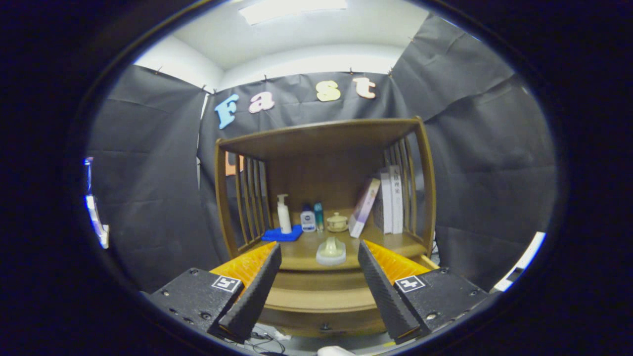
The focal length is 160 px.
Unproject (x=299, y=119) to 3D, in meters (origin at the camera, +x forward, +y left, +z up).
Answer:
(1.110, 0.162, 0.523)

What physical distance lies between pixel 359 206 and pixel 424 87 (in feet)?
3.457

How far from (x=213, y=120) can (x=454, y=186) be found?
1919mm

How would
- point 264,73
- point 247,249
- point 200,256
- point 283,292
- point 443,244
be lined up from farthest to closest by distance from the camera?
point 264,73, point 200,256, point 443,244, point 247,249, point 283,292

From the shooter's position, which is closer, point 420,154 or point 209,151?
point 420,154

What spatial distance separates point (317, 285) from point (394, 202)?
0.401 m

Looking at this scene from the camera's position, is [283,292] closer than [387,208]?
Yes

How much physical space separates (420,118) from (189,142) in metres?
1.436

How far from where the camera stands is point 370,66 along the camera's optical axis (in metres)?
1.167

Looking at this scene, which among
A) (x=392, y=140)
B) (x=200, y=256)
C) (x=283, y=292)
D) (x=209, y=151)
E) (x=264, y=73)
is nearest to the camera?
(x=283, y=292)

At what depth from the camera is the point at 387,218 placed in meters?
0.507

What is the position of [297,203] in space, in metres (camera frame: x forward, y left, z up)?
(0.706, 0.104, -0.120)

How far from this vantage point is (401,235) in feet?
1.535

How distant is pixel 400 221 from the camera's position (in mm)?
491

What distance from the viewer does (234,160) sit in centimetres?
104.0

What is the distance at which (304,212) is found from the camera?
663 millimetres

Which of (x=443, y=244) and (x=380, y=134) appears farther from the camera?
(x=443, y=244)

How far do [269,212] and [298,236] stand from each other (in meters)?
0.200

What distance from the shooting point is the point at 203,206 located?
1.016 metres

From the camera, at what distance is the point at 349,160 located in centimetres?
69.6

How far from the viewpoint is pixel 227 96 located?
1.117m

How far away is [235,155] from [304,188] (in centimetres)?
34.4

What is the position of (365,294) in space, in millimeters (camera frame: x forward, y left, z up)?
(303, -119, -352)
